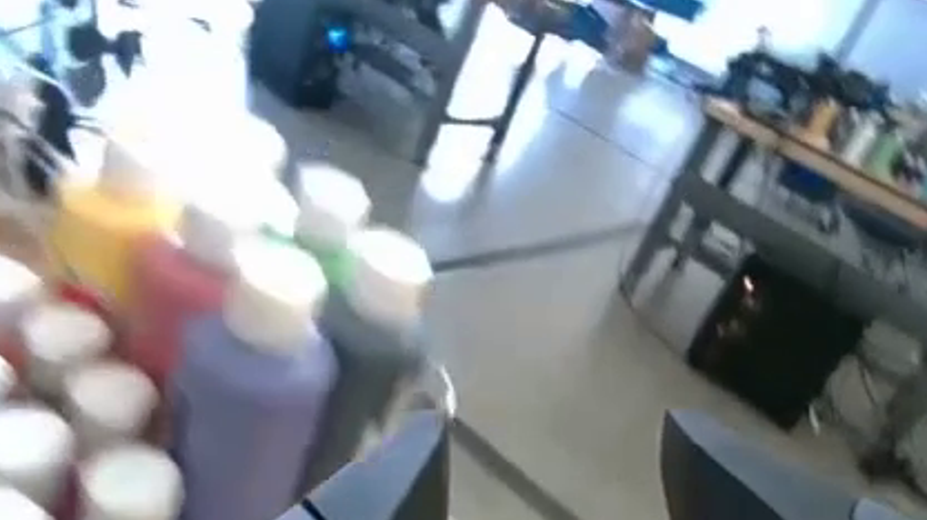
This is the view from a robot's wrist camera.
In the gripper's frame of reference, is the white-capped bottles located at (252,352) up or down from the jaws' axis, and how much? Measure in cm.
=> Down by 3.3cm.
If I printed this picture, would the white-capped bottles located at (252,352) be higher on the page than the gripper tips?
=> Yep.
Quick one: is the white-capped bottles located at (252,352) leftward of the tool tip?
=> Yep.
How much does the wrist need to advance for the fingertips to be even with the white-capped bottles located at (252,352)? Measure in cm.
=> 11.2cm.
